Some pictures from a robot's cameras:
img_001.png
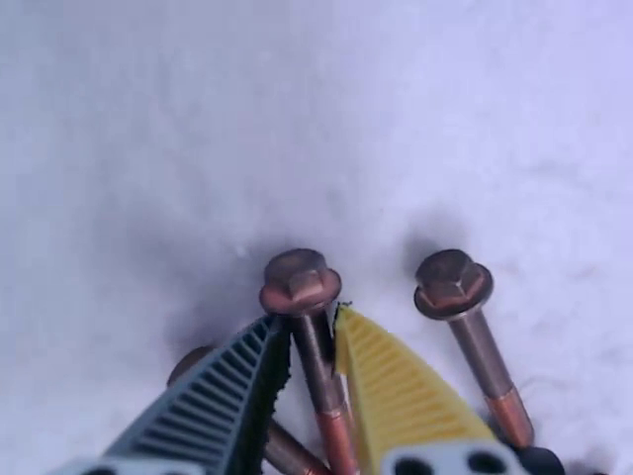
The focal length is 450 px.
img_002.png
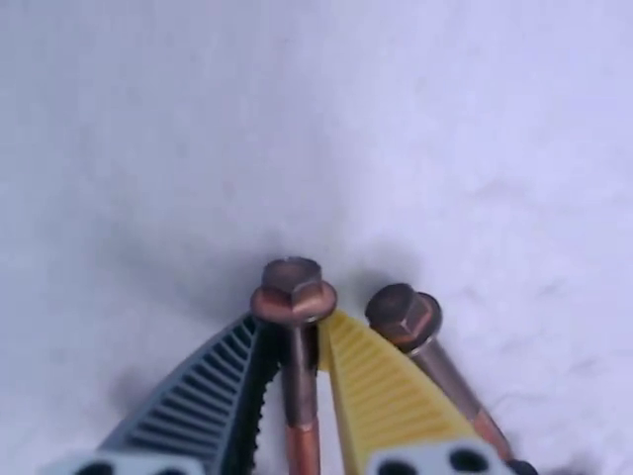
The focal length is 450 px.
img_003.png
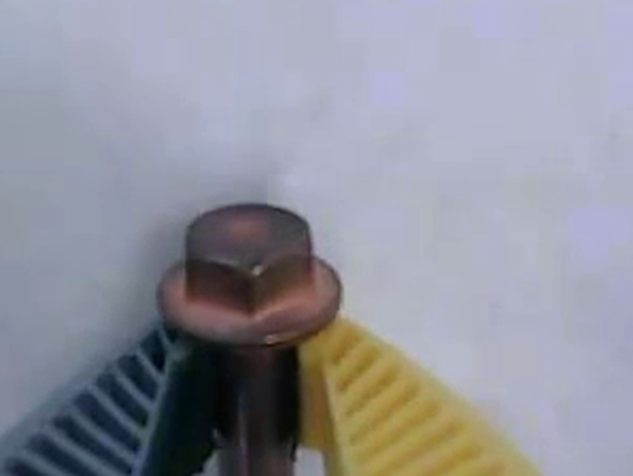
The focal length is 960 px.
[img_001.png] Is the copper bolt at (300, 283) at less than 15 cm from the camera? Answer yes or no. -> Yes.
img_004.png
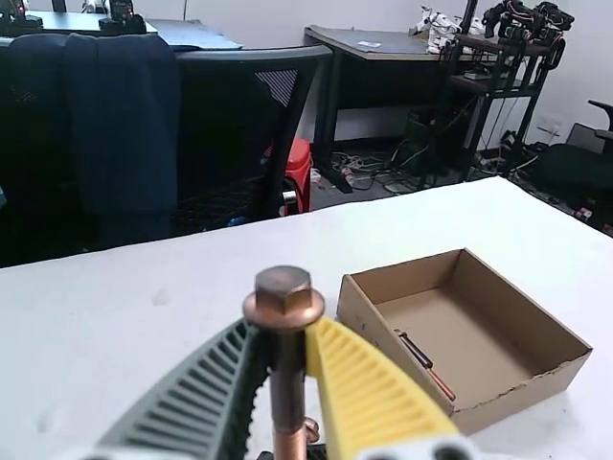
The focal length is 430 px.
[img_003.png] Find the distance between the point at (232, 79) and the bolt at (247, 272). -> About 2.6 cm.
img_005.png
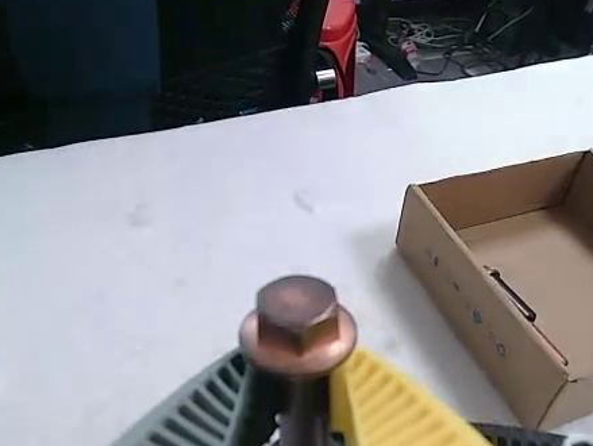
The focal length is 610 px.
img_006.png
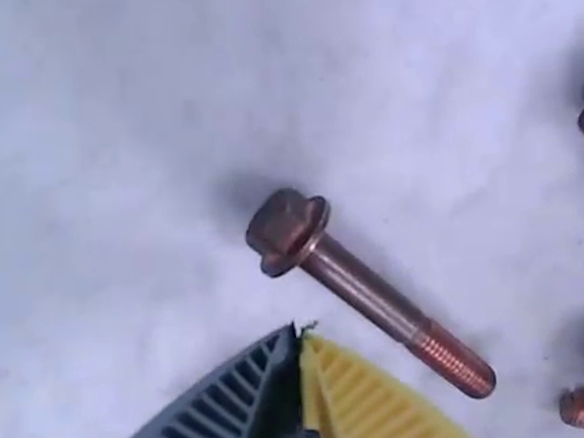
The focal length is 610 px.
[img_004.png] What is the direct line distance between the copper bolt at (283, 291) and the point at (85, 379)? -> About 34.7 cm.
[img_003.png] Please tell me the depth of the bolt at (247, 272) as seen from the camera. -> About 10.9 cm.
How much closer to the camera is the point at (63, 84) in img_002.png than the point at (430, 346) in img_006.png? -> 4.2 cm.
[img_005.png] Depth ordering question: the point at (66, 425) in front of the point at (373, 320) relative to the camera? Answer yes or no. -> Yes.
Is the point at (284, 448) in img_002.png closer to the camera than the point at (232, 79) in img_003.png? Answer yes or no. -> No.
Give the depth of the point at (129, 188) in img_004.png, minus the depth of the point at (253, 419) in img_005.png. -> 54.5 cm.
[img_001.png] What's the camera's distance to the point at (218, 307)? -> About 12.9 cm.
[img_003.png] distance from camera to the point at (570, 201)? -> About 12.4 cm.
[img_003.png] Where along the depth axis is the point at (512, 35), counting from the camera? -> About 11.6 cm.
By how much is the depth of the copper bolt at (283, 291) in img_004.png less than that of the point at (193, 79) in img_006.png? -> 2.4 cm.
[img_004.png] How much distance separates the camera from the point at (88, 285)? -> About 47.9 cm.
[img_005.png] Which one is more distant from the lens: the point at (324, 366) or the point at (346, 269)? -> The point at (346, 269).
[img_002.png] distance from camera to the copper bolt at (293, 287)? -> About 10.7 cm.
